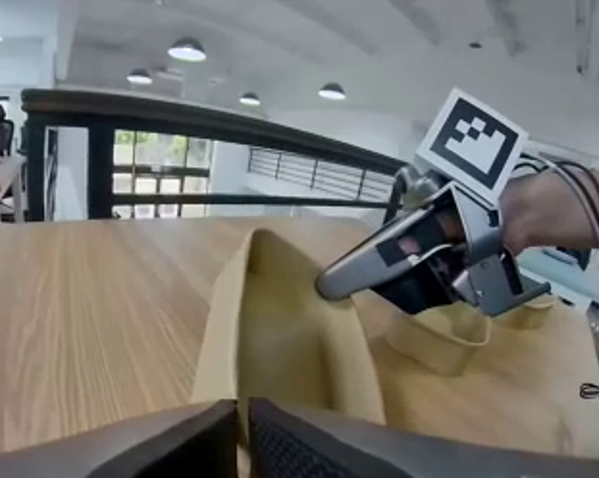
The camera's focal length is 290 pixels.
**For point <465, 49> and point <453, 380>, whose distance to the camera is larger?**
Point <465, 49>.

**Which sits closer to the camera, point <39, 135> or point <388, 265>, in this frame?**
Point <388, 265>.

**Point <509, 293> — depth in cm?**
21.3 centimetres.

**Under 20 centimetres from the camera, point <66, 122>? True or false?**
False.

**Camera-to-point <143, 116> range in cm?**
56.0 centimetres.

